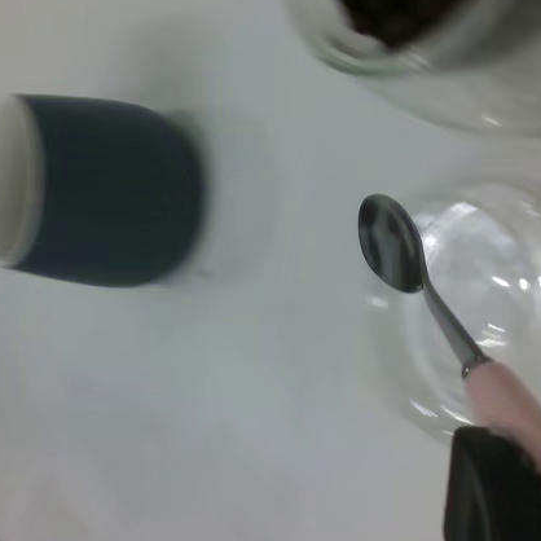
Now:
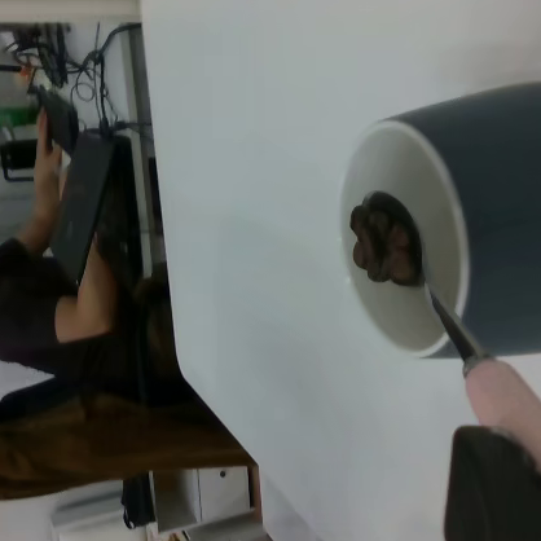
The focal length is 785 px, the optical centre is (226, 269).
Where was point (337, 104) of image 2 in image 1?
hidden
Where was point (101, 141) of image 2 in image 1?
out of view
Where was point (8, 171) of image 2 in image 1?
out of view
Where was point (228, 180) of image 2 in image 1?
out of view
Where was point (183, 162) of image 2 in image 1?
out of view
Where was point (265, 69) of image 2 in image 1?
out of view
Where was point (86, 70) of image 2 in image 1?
out of view
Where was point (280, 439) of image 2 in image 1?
out of view
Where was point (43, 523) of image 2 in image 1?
out of view
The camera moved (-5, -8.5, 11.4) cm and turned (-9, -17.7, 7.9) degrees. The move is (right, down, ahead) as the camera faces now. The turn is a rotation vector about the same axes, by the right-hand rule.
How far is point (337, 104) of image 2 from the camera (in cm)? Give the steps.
Same point in image 1: hidden, so can't triangulate
Depth ~ 46.7 cm
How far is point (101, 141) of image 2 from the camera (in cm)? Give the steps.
Same point in image 1: out of view, so can't triangulate
Depth ~ 147.5 cm
